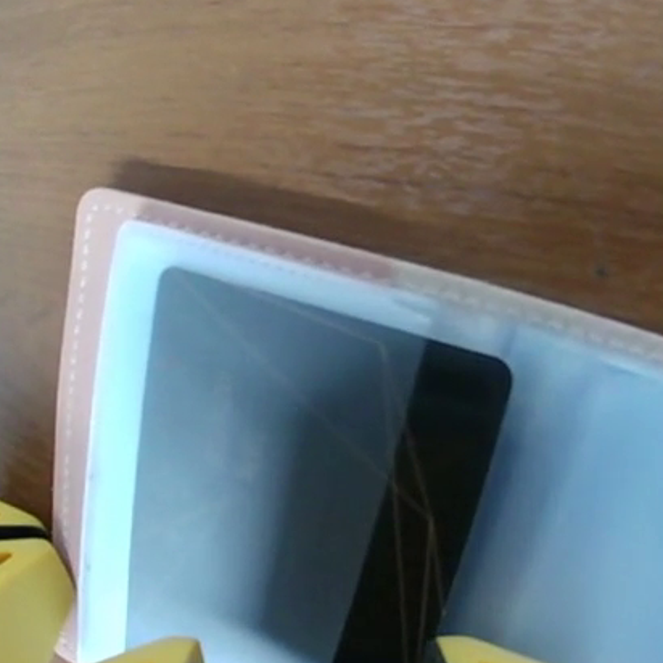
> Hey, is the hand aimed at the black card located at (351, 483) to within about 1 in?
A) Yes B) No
A) Yes
